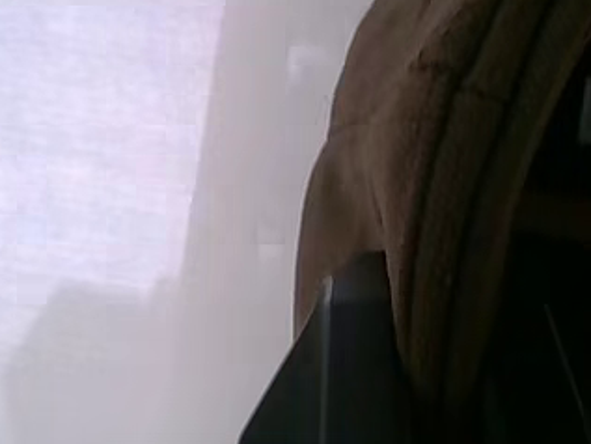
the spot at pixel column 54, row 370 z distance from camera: 0.707 m
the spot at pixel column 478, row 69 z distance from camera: 0.066 m
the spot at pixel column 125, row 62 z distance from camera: 0.683 m
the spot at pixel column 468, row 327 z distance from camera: 0.067 m
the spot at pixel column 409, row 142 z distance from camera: 0.069 m
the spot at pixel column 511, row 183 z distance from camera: 0.067 m
